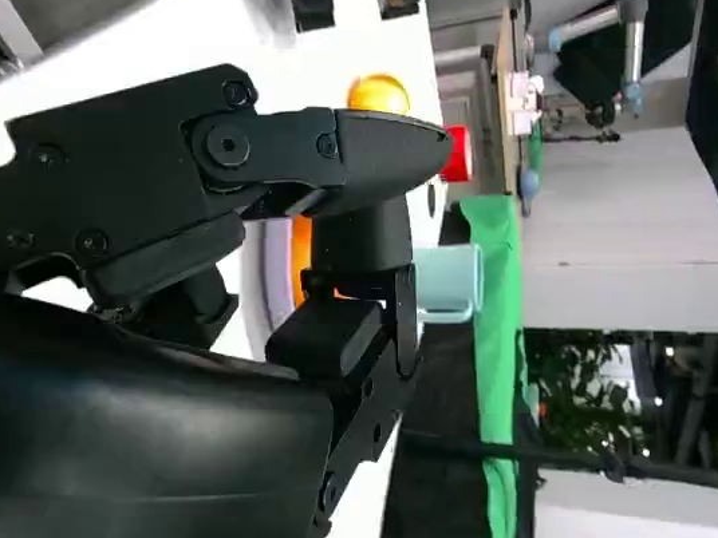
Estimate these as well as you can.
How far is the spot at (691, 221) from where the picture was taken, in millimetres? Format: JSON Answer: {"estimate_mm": 2645}
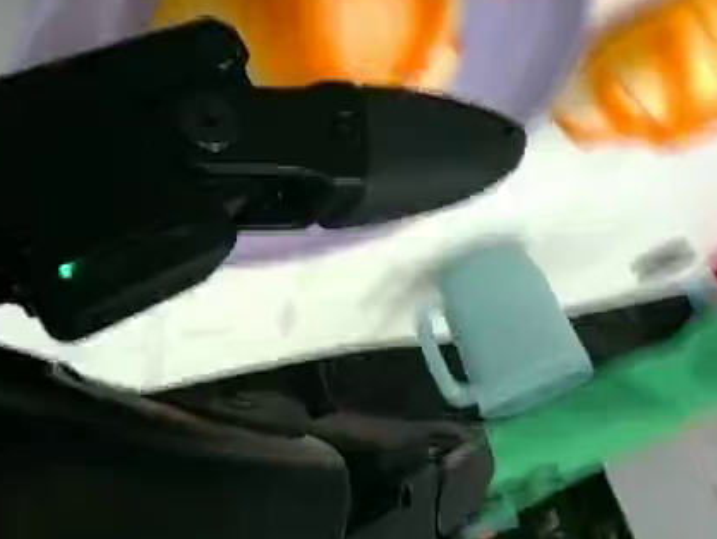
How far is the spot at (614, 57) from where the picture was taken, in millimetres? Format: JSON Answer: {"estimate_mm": 279}
